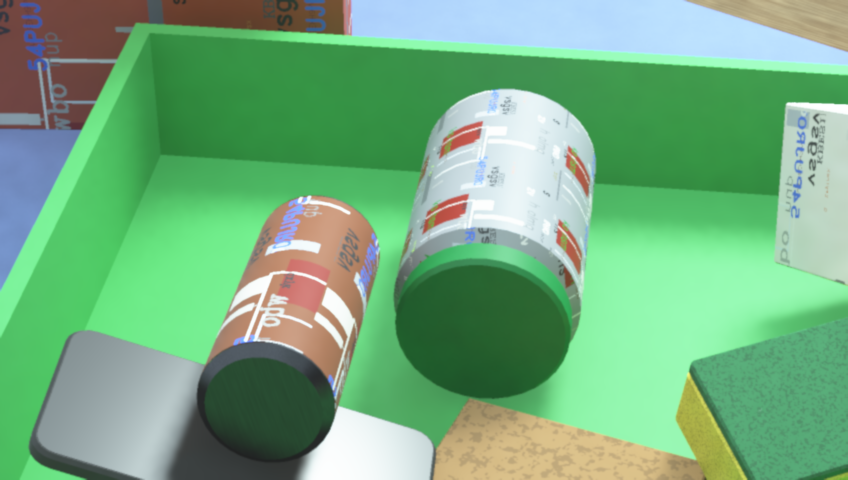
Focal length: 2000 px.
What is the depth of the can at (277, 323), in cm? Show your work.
Actual size ≈ 5.1 cm
Edges: (229, 307), (354, 349)
Size in the image = sqrt((354 - 229)^2 + (349 - 307)^2) = 132 px
Distance from the camera = focal length * actual size / size in the image = 2000 * 5.1 / 132 = 77.3 cm
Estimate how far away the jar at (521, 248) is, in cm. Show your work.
Actual size ≈ 7.8 cm
Edges: (408, 226), (585, 261)
Size in the image = sqrt((585 - 408)^2 + (261 - 226)^2) = 180 px
Distance from the camera = focal length * actual size / size in the image = 2000 * 7.8 / 180 = 86.7 cm
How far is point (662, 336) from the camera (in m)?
0.908
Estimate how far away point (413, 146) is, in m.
1.013
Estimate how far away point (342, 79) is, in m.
0.996
